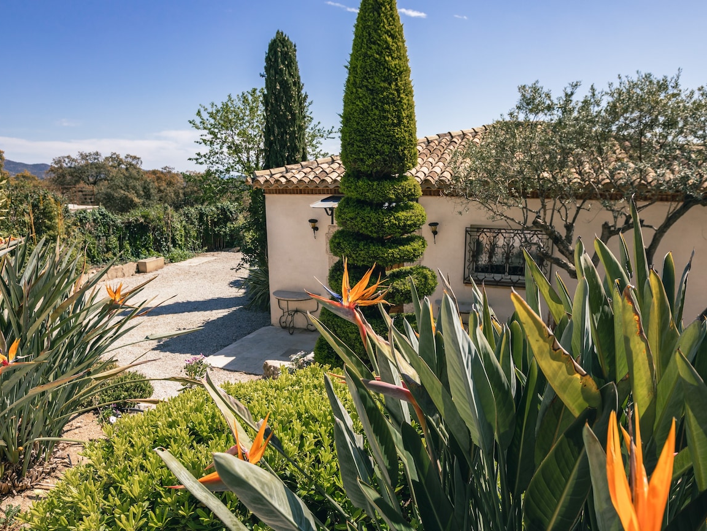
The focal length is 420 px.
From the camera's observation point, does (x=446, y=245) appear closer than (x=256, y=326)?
Yes

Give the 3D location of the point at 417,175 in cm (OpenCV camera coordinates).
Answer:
(118, -166, 780)

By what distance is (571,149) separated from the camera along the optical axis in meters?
6.07

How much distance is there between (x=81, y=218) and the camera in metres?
14.5

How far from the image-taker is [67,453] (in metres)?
3.22

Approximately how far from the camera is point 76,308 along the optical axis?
10.6ft

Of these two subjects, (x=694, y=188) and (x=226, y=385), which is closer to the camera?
(x=226, y=385)

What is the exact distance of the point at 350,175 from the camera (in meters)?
6.73

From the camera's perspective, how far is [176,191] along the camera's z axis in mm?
32027

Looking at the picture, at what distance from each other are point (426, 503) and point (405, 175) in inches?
239

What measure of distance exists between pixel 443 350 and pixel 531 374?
31 cm

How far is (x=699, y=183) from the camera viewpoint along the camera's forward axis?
18.4 ft

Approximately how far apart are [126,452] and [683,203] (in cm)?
753

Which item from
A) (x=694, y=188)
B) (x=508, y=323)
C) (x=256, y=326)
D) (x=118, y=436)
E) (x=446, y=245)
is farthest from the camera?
(x=256, y=326)

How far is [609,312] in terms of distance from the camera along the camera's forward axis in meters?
1.04

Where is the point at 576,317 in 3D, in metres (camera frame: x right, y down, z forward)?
(0.59, 0.14, 1.12)

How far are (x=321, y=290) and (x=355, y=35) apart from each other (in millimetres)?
4911

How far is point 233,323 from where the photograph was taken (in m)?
9.96

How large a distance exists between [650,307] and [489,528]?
71 centimetres

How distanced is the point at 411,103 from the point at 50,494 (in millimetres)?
6156

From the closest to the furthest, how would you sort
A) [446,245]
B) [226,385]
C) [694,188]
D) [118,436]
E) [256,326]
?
[118,436]
[226,385]
[694,188]
[446,245]
[256,326]

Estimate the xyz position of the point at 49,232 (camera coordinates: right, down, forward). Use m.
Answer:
(-8.64, -0.94, 11.89)
